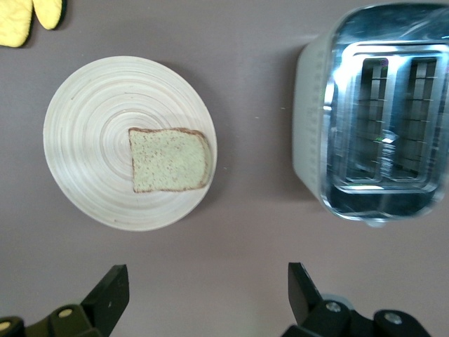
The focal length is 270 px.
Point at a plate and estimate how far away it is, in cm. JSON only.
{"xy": [116, 94], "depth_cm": 46.2}
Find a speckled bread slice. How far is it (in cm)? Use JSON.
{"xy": [172, 159], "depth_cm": 47.1}
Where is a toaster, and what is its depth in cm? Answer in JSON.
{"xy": [370, 133], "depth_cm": 33.1}
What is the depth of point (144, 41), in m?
0.46
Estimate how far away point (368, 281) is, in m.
0.56
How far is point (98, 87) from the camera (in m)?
0.45
